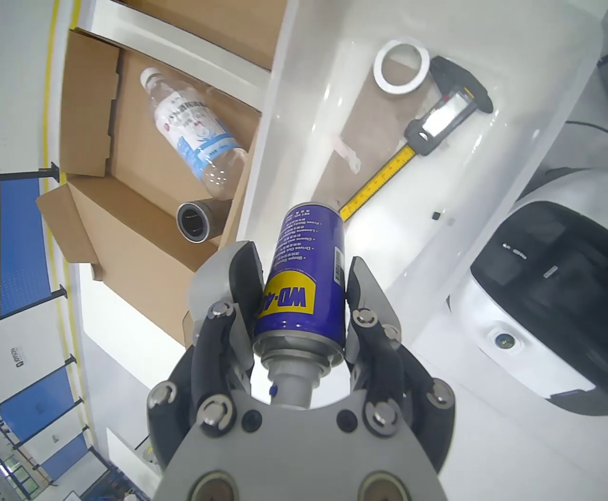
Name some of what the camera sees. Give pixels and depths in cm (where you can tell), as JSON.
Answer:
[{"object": "blue spray can", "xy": [307, 279], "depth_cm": 11.2}, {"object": "clear water bottle", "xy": [194, 128]}, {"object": "white tape roll", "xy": [400, 66], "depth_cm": 20.8}, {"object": "metal cylinder", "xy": [194, 221], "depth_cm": 29.2}, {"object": "clear plastic bin", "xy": [305, 71]}, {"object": "yellow scale", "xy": [441, 124], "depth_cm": 20.5}]

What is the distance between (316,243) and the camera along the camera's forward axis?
12.8cm

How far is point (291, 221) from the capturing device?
0.473 ft

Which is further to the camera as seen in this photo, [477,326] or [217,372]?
[477,326]

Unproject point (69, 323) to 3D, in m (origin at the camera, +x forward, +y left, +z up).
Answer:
(2.751, 2.983, -0.817)

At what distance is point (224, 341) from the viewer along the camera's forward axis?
0.085 metres

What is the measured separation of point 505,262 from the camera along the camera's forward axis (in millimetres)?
637

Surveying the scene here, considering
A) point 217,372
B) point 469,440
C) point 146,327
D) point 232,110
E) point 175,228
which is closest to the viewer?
point 217,372

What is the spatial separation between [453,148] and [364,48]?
0.135 meters

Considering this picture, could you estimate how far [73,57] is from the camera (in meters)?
0.264

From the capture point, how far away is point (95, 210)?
35.2cm

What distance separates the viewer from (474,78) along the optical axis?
0.184 metres

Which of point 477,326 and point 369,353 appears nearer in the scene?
point 369,353

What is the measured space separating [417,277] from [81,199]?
0.523 meters

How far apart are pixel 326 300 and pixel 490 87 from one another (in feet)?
0.844

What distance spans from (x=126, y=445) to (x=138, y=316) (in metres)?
1.897

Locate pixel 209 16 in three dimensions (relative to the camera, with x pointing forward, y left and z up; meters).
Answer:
(0.249, 0.108, 0.292)

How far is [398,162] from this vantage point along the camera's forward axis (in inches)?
9.15
